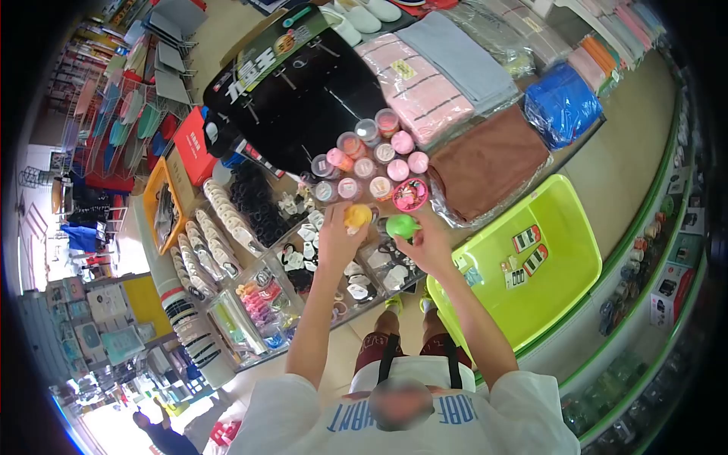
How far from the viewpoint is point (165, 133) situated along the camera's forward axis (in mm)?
1668

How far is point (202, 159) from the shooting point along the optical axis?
677 mm

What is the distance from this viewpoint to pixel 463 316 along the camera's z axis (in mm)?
383

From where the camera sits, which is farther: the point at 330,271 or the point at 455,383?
the point at 455,383

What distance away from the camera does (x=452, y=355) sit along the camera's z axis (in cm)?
55.6

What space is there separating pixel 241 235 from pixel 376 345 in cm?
54.9

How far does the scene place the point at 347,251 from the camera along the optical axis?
17.20 inches

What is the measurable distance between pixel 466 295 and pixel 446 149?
370mm

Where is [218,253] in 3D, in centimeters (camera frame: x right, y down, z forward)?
(-54.1, 10.3, 71.6)

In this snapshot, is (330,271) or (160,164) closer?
(330,271)

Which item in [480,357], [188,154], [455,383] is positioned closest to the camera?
[480,357]

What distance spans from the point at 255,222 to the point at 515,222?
116.5cm

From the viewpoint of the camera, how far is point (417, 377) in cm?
47.7

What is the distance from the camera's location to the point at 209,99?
0.495 m

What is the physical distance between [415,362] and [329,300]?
334 millimetres

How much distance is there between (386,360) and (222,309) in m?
0.677

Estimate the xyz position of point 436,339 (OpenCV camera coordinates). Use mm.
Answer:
(241, 398, 721)

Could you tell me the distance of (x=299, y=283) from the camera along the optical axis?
66.7cm

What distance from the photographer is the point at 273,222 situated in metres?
0.643

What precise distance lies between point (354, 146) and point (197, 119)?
683 millimetres

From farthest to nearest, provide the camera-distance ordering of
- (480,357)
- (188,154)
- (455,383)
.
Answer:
(188,154), (455,383), (480,357)

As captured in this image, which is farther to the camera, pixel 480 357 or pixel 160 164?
pixel 160 164

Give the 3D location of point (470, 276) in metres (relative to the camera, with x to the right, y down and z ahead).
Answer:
(0.398, 0.198, 0.826)
